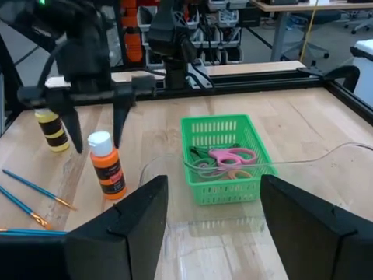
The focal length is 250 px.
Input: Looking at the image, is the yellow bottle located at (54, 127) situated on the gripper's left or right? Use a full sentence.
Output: For alignment with the yellow bottle located at (54, 127), the direction of travel is left.
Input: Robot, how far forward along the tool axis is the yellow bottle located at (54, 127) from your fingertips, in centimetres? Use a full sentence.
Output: The forward distance from the fingertips along the gripper's pointing direction to the yellow bottle located at (54, 127) is 30.6 centimetres.
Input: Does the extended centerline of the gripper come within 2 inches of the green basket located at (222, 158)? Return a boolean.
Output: false
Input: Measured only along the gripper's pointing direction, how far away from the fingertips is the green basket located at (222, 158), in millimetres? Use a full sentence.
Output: The along-axis distance from the fingertips to the green basket located at (222, 158) works out to 241 millimetres.
